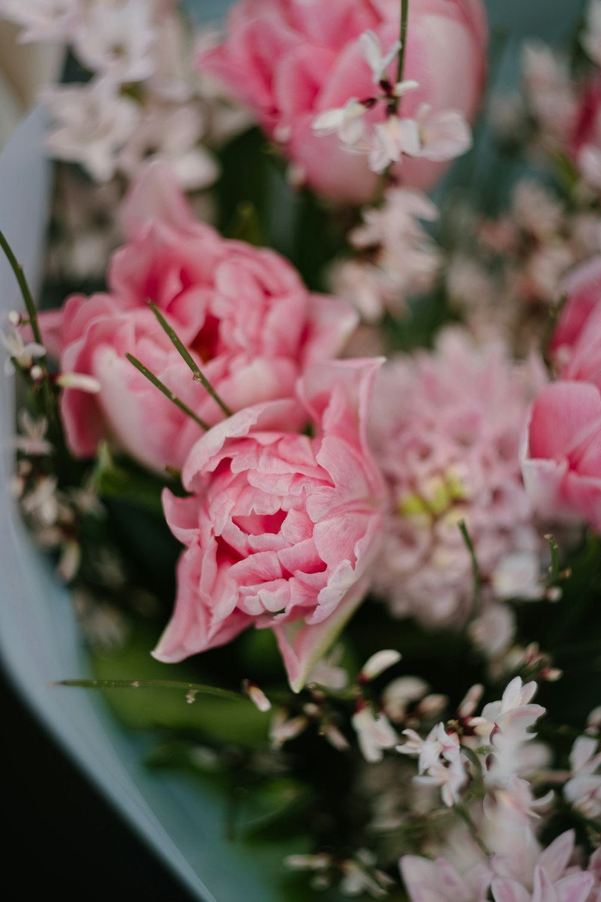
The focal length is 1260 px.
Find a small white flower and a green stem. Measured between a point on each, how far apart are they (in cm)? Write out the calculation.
Small white flower: at (90, 125), depth ≈ 34.4 cm
Green stem: at (151, 685), depth ≈ 28.2 cm
Gap in the image plane ≈ 14.3 cm
Depth gap = 34.4 - 28.2 = 6.2 cm
Total distance = sqrt(gap in the image plane^2 + depth gap^2) = sqrt(14.3^2 + 6.2^2) = 15.6 cm
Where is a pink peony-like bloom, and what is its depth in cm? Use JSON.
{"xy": [280, 522], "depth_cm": 28.1}
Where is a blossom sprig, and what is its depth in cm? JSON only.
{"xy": [393, 126], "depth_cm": 30.7}
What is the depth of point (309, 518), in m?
0.27
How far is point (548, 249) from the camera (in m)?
0.40
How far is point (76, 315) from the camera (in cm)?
30.0
